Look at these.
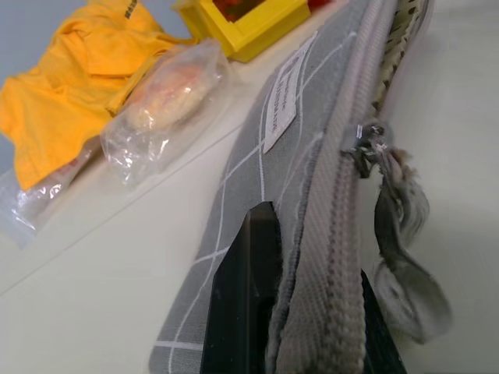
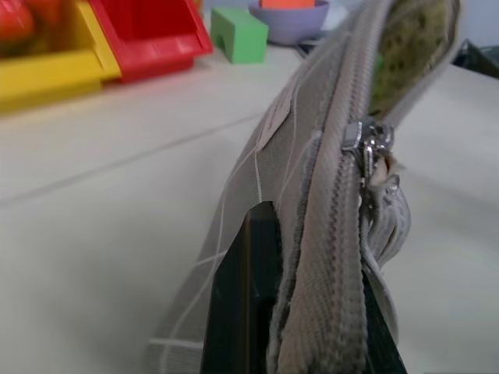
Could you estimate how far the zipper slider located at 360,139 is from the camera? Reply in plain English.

Measured from the camera, the zipper slider located at 360,139 is 2.7 inches away.

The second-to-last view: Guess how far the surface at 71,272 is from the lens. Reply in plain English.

The z-distance from the camera to the surface at 71,272 is 8.7 inches.

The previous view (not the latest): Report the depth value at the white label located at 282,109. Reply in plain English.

The white label located at 282,109 has a depth from the camera of 4.9 inches.

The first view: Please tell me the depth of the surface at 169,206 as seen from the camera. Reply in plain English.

The z-distance from the camera to the surface at 169,206 is 8.7 inches.

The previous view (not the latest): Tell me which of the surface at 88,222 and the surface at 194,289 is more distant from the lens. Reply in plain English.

Comparing the surface at 194,289 and the surface at 88,222, the more distant object is the surface at 88,222.

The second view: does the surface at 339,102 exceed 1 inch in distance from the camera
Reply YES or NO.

YES

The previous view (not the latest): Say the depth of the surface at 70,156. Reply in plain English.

The surface at 70,156 sits 12.7 inches from the camera.

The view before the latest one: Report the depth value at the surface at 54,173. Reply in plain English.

The depth of the surface at 54,173 is 12.8 inches.

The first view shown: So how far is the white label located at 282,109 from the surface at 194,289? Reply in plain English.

Measured point to point, the white label located at 282,109 and the surface at 194,289 are 3.3 inches apart.

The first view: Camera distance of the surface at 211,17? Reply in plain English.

Judging by eye, the surface at 211,17 is 12.6 inches from the camera.

